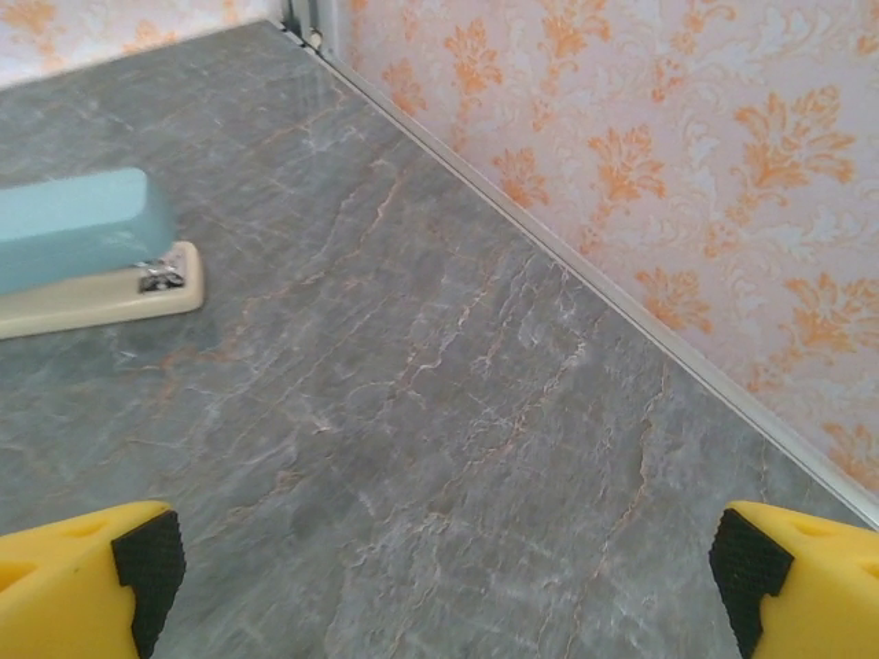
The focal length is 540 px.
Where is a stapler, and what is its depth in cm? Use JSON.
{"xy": [89, 253], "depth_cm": 23.0}
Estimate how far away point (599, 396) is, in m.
0.271
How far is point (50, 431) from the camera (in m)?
0.231
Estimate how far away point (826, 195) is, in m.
0.249
